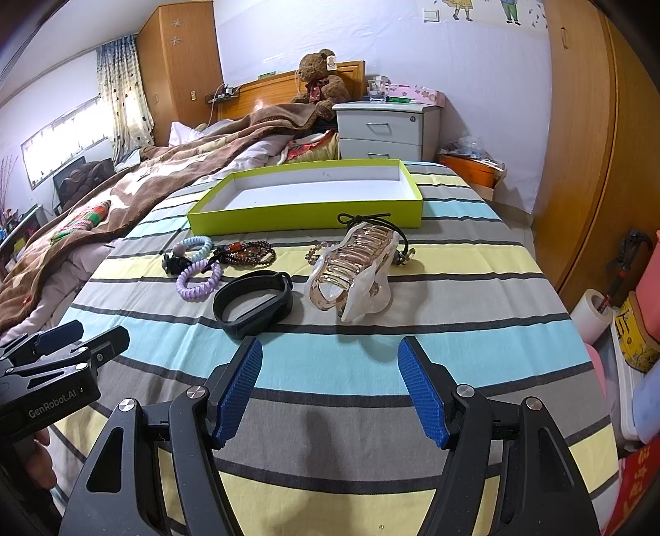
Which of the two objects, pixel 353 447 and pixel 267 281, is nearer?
pixel 353 447

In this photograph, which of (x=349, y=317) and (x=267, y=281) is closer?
(x=349, y=317)

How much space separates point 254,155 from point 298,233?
26.19 inches

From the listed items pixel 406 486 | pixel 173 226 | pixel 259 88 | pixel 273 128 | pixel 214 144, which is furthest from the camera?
pixel 259 88

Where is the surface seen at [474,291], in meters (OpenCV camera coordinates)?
(0.120, 0.011, 0.183)

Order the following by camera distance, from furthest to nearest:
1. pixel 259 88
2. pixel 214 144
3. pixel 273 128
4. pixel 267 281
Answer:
pixel 259 88 → pixel 214 144 → pixel 273 128 → pixel 267 281

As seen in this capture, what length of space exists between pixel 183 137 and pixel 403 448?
2.203m

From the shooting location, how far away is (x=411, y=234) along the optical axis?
249 mm

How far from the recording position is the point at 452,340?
0.503 feet

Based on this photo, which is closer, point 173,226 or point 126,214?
point 173,226

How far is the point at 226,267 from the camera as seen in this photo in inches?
9.31

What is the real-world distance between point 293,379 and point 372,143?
1.058 metres

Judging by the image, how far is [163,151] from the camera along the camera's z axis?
142.8 cm

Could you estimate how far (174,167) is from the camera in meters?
0.947

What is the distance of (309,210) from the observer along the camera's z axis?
0.254 m

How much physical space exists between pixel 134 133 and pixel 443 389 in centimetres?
304.5

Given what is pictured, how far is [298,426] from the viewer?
0.404 ft

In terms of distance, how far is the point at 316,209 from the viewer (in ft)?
0.827

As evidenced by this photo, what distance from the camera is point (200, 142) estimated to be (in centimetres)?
119.3

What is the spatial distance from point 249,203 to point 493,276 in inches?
12.54

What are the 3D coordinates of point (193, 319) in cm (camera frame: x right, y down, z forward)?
(-11.3, 3.5, 18.9)

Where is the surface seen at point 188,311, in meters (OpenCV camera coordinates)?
(-0.122, 0.029, 0.197)
